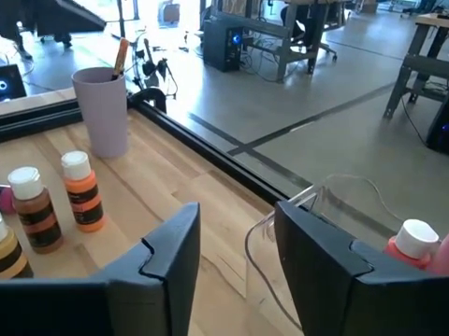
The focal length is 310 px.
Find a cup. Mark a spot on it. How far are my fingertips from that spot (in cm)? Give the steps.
Where the fingertips would meet: at (245, 216), depth: about 10.9 cm
Cup: at (101, 96), depth: about 44.2 cm
Forward = object depth - fingertip depth = 44.2 - 10.9 = 33.3 cm
Right of the fingertips: about -17.7 cm
Down from the fingertips: about -11.8 cm
Distance = sqrt(forward^2 + right^2 + down^2) = sqrt(33.3^2 + (-17.7)^2 + (-11.8)^2) = 39.5 cm
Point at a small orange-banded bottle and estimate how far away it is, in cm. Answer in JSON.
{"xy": [79, 175], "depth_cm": 32.7}
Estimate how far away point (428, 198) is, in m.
1.802
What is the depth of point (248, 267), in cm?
34.0
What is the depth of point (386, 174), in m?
1.993
